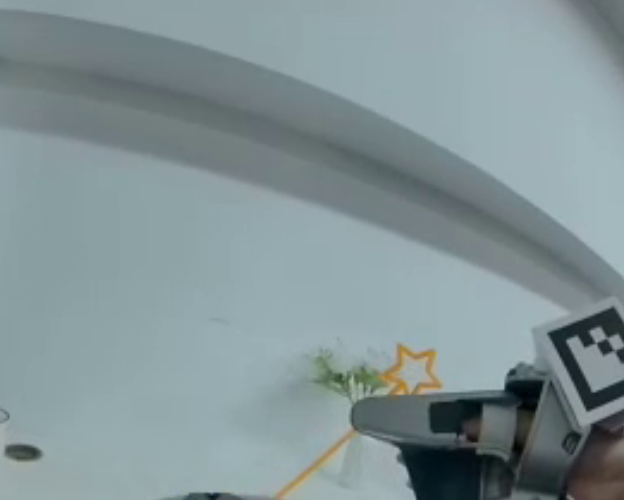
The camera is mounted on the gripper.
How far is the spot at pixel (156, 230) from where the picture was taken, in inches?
About 24.9 in
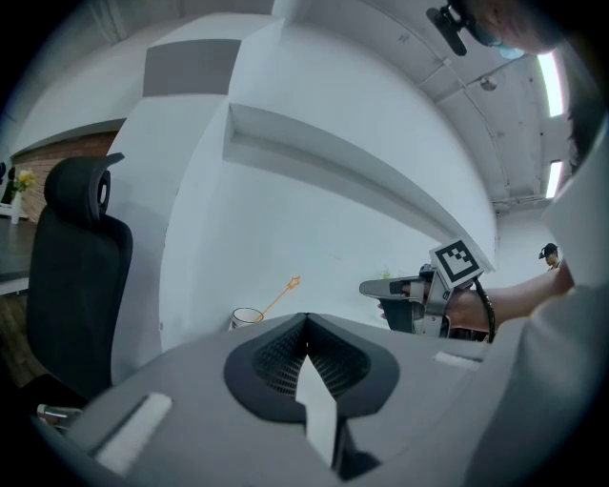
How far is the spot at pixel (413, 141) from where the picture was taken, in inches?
About 24.1 in
